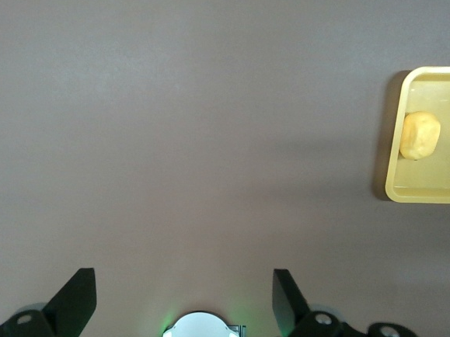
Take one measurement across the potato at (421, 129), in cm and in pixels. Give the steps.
Physical size: about 8.8 cm
Edges: (416, 159), (424, 112)
Size in the image = sqrt((424 - 416)^2 + (159 - 112)^2) = 48 px
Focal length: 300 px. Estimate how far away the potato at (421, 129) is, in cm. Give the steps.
Depth = focal length * physical size / size in the image = 300 * 8.8 / 48 = 55.0 cm
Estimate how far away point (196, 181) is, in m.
0.63
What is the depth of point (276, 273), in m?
0.14
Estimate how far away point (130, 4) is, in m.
0.55
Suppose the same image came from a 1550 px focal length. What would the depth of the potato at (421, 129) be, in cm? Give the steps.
Depth = focal length * physical size / size in the image = 1550 * 8.8 / 48 = 284.2 cm
